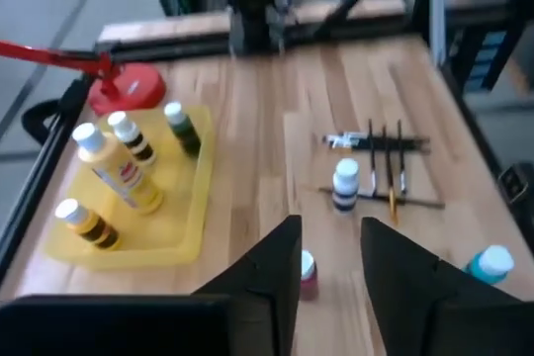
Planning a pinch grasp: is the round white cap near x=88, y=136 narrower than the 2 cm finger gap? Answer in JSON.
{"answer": false}
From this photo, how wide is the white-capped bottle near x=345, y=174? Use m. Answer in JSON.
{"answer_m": 0.031}
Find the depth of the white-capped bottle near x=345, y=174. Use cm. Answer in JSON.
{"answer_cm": 39.3}
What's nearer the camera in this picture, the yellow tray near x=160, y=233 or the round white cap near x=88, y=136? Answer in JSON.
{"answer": "round white cap"}
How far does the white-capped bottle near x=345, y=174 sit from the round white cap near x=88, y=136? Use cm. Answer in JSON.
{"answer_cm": 30.4}
